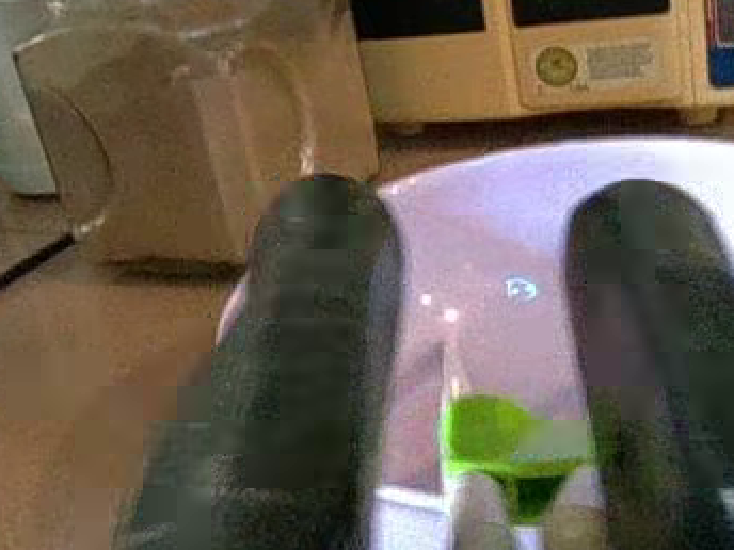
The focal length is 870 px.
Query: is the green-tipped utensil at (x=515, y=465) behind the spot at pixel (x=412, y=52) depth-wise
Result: No
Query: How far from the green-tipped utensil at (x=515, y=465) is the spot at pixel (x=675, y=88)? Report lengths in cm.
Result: 29.7 centimetres
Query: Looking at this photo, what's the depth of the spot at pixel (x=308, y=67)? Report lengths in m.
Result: 0.341 metres
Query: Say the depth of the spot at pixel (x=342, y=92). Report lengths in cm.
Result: 36.3 centimetres
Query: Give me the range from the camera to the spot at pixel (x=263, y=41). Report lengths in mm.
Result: 319 millimetres
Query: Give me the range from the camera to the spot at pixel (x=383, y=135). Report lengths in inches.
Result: 17.9 inches
